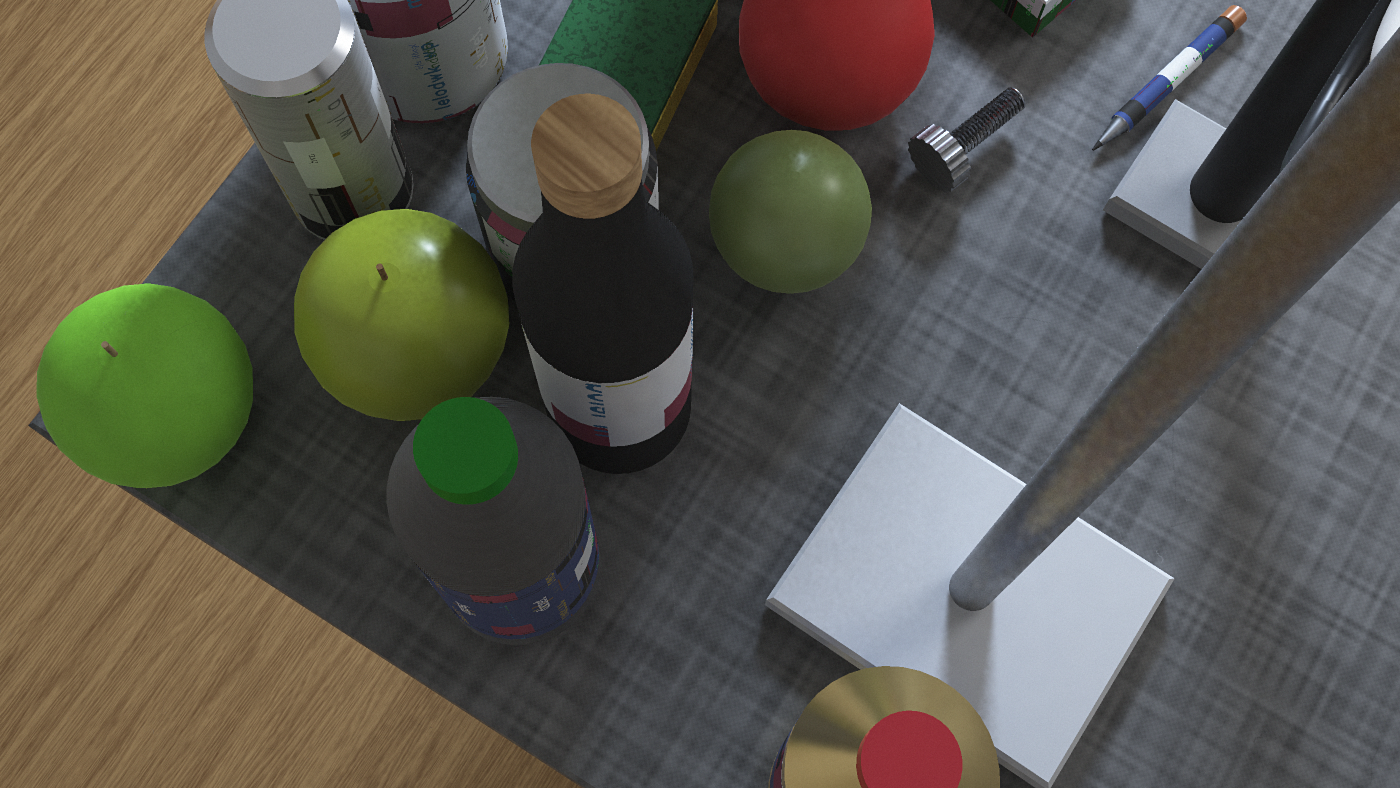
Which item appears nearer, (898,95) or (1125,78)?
(898,95)

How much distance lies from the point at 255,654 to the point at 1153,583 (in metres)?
0.975

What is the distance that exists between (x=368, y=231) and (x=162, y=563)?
0.917 meters

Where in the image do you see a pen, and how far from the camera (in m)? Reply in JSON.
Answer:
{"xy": [1173, 74], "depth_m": 0.679}

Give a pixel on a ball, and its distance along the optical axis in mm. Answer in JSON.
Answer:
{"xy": [790, 211], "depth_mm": 597}

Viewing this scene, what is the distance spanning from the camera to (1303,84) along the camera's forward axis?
54.8 cm

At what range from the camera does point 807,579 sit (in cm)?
60.0

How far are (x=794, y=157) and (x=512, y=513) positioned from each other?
204mm

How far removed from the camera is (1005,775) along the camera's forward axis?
592 millimetres

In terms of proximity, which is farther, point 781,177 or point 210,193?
point 210,193

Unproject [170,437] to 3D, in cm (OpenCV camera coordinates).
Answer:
(-19.7, 1.6, 57.0)

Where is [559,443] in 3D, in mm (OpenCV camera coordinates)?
(-46, 16, 502)

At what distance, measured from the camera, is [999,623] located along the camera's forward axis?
59.5cm

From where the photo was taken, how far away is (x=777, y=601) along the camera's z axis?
1.960 ft

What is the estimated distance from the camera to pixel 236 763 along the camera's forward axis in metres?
1.341

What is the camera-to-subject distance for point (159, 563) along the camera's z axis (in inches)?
54.98

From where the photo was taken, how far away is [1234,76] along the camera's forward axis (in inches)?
27.17

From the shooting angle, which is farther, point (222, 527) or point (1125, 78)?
point (1125, 78)

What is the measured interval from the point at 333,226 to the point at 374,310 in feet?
0.279
